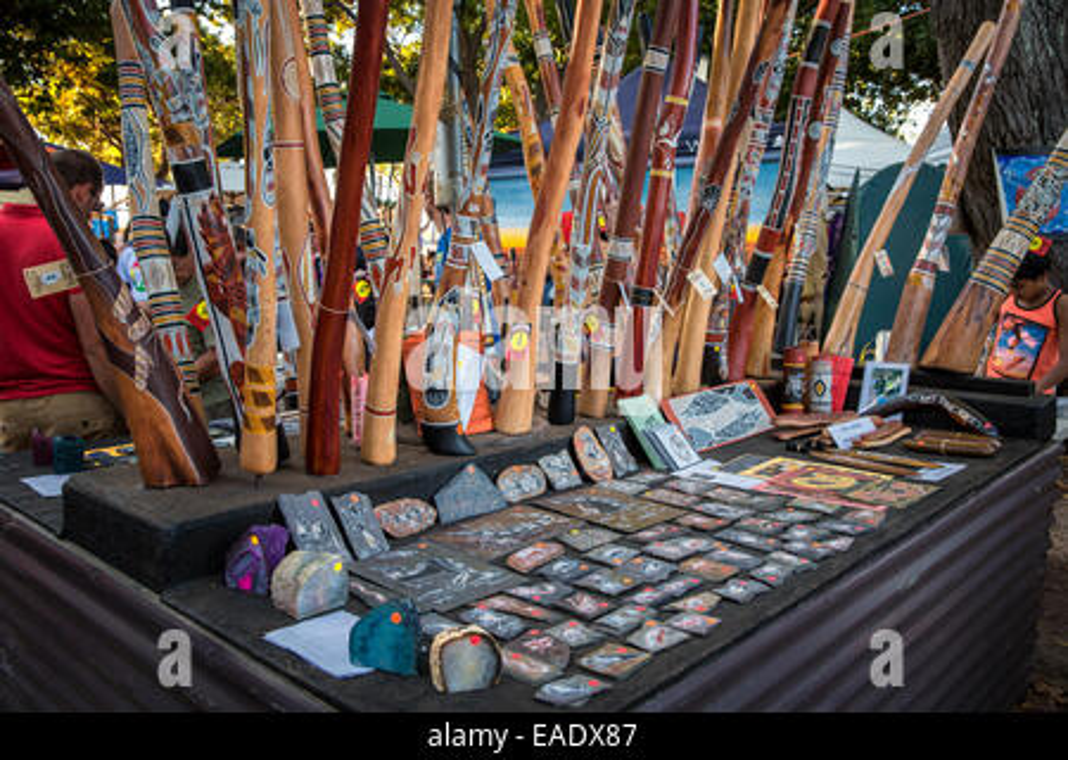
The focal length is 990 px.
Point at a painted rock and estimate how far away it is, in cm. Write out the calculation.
Location: (309, 583)
Edge pixels: (271, 592), (347, 573)
Span in the image = √((347 − 271)² + (592 − 573)²) = 78 px
True span ≈ 10.9 cm
Depth = focal length × true span / span in the image = 990 × 10.9 / 78 = 138.3 cm
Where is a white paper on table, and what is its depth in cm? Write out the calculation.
Location: (321, 642)
Edge pixels: (264, 635), (373, 668)
Span in the image = √((373 − 264)² + (668 − 635)²) = 114 px
True span ≈ 15.1 cm
Depth = focal length × true span / span in the image = 990 × 15.1 / 114 = 131.1 cm
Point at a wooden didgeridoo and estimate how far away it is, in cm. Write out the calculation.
Location: (150, 212)
Edge pixels: (117, 17), (202, 412)
Span in the image = √((202 − 117)² + (412 − 17)²) = 404 px
True span ≈ 65.4 cm
Depth = focal length × true span / span in the image = 990 × 65.4 / 404 = 160.3 cm
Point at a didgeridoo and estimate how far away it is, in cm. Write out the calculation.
Location: (895, 203)
Edge pixels: (827, 352), (986, 22)
Span in the image = √((986 − 827)² + (352 − 22)²) = 366 px
True span ≈ 94.2 cm
Depth = focal length × true span / span in the image = 990 × 94.2 / 366 = 254.8 cm
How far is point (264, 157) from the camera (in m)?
1.535
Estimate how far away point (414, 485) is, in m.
1.720
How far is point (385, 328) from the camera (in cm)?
166.8
